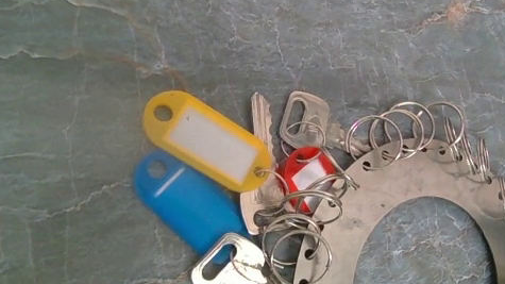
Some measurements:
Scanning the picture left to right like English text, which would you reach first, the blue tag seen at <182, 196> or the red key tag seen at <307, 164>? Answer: the blue tag
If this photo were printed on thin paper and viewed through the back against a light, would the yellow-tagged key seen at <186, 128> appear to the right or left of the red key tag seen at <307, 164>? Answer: right
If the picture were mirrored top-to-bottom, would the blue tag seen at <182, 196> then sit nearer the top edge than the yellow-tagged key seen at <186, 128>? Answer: yes
